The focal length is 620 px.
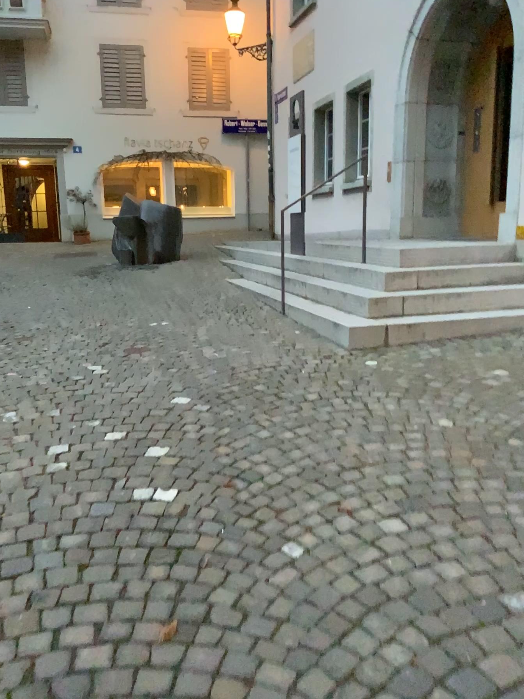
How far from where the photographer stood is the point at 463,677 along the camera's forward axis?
1.66m

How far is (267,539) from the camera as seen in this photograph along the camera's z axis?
2.32 meters

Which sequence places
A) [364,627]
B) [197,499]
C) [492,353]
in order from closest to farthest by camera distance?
1. [364,627]
2. [197,499]
3. [492,353]

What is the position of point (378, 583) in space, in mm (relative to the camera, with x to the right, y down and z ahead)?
(383, 771, 2055)

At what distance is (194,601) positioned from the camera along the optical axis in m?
1.99

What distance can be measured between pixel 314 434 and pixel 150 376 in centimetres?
146

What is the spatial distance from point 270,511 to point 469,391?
72.1 inches

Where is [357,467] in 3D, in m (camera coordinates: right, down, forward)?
(0.44, 0.54, 2.86)

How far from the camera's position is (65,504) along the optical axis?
255 centimetres

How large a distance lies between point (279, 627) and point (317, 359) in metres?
2.80

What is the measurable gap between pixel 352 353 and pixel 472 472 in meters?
1.97

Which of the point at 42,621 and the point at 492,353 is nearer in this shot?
the point at 42,621

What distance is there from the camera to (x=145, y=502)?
2581mm

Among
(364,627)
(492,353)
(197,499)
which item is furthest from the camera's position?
(492,353)

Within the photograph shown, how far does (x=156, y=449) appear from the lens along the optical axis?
3092mm

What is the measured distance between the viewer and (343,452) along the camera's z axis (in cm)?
302

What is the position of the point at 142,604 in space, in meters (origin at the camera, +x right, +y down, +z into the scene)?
(-0.38, 0.81, 1.97)

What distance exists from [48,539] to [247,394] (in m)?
1.76

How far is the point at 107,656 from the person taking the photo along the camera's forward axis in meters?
1.76

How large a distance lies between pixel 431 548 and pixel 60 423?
2.12m

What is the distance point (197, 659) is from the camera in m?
1.75
